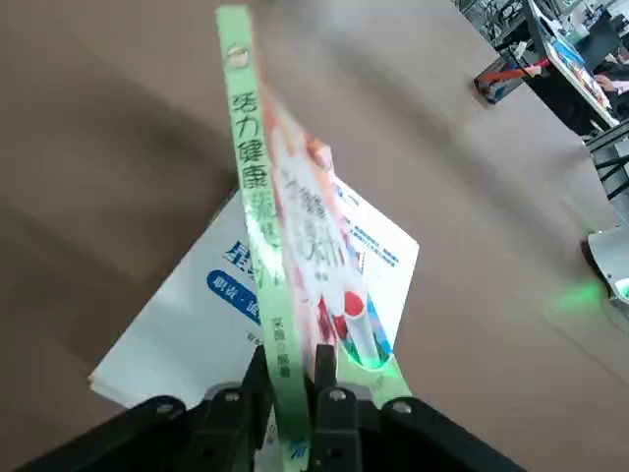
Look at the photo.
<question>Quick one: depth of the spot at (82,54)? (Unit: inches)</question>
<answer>Around 12.3 in.</answer>
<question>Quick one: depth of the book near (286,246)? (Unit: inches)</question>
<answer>Around 5.3 in.</answer>
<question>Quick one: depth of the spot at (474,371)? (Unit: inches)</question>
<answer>Around 16.5 in.</answer>
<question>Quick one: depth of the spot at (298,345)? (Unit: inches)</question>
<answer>Around 5.0 in.</answer>
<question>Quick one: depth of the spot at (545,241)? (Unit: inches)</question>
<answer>Around 27.8 in.</answer>
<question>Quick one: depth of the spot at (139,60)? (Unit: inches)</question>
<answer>Around 13.5 in.</answer>
